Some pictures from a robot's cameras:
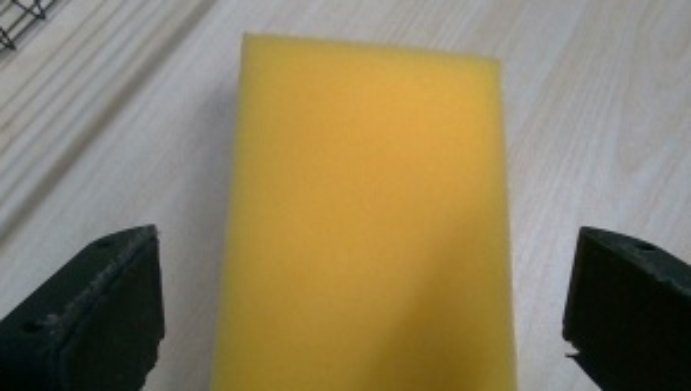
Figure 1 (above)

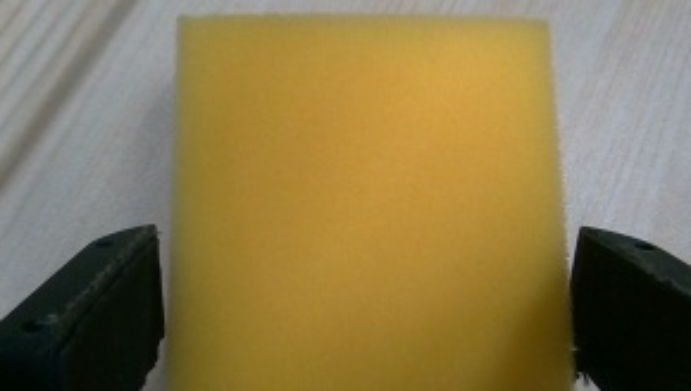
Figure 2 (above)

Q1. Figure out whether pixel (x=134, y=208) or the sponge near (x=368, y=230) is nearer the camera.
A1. The sponge near (x=368, y=230).

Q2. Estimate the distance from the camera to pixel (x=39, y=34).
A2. 12.3 centimeters.

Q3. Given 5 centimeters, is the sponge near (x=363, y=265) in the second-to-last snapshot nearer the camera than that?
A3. No.

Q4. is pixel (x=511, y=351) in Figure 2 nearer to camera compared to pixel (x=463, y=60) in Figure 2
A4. Yes.

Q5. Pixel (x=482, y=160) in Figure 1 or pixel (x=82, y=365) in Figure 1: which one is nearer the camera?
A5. Pixel (x=82, y=365) in Figure 1.

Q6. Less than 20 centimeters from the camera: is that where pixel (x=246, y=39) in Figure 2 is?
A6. Yes.

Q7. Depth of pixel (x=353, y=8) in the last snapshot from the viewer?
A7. 13.2 centimeters.

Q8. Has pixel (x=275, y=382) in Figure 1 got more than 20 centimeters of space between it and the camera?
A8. No.

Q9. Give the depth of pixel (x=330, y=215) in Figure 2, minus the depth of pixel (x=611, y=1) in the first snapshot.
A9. -10.8 centimeters.

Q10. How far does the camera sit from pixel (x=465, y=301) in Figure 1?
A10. 12.1 centimeters.

